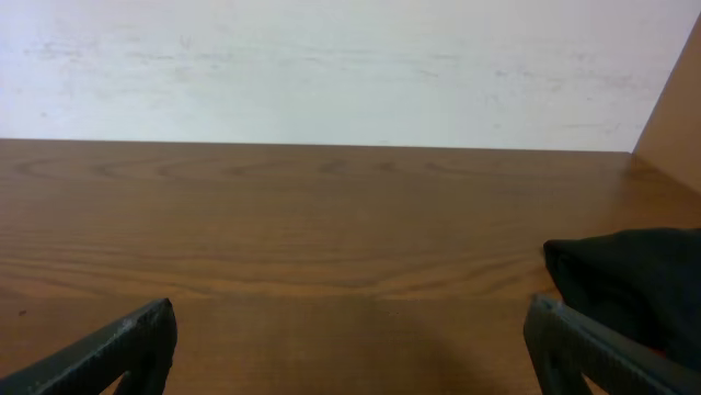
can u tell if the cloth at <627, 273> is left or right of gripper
For the cloth at <627, 273>, it's right.
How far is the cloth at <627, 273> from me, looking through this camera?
Somewhere near 10.4 inches.
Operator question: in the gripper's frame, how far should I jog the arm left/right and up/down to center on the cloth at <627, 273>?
Move the gripper 8.3 inches to the right and 3.6 inches down.
